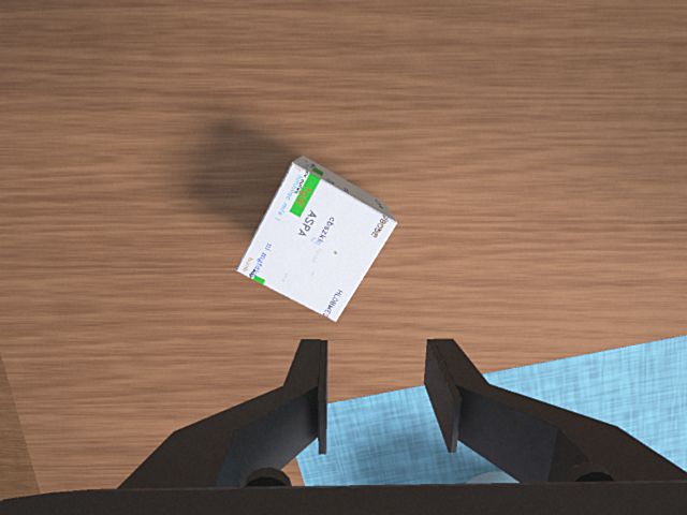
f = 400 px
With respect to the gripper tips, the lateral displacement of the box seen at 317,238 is 18 millimeters left.
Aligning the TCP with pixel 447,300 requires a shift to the right.
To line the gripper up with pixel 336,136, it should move 8 millimeters left and 50 millimeters up.
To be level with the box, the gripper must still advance 111 millimeters.
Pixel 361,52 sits 200 millimeters from the gripper's fingertips.
